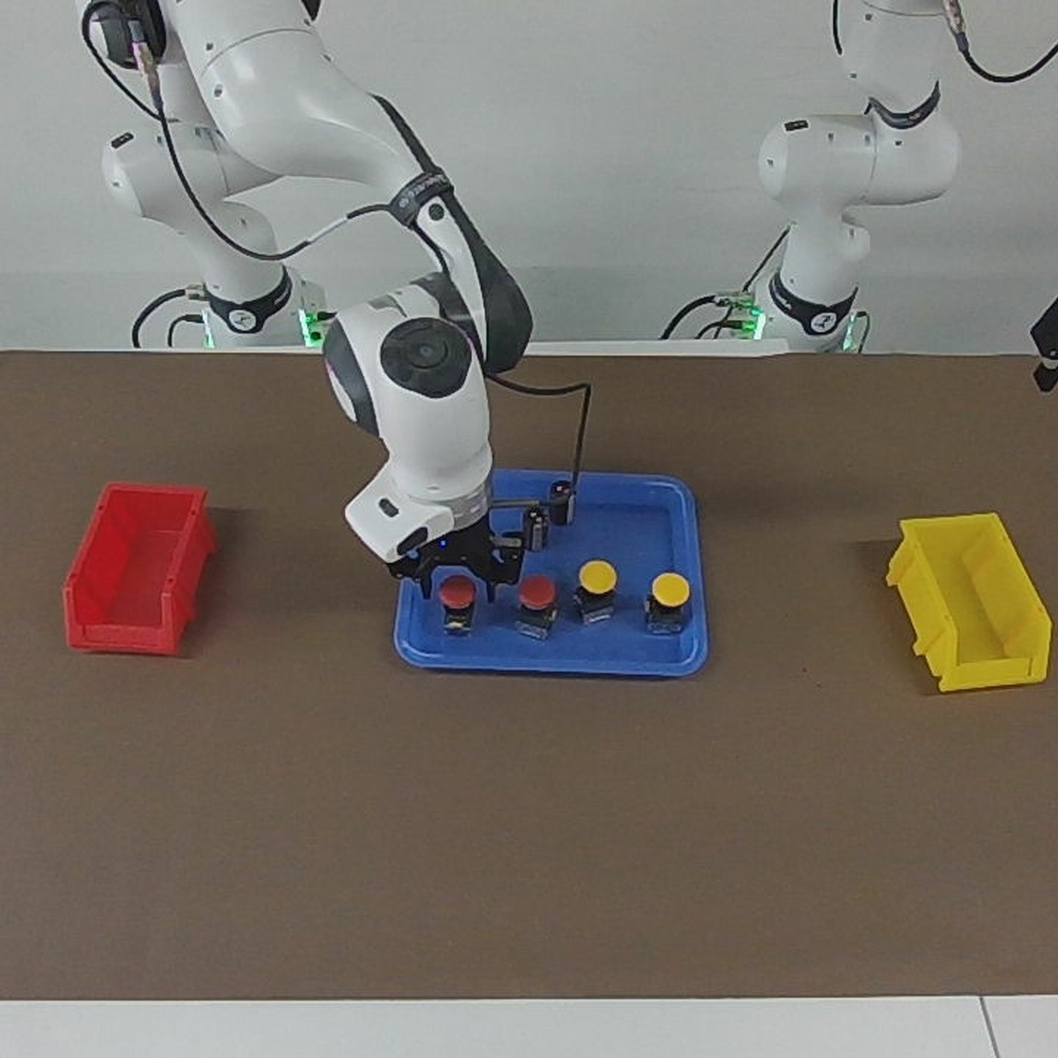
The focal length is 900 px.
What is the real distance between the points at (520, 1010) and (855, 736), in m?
0.427
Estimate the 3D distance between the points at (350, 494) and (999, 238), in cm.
152.5
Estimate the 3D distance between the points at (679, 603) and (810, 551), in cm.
20.6
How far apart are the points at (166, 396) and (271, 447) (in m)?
0.173
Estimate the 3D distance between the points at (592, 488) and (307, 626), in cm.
36.9
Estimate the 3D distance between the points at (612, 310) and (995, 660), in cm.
125.8
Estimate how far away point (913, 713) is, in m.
0.943
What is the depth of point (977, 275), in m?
1.948
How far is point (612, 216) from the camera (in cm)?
179.7
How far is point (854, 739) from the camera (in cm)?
92.9
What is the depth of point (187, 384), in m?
1.202
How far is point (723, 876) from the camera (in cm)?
84.7
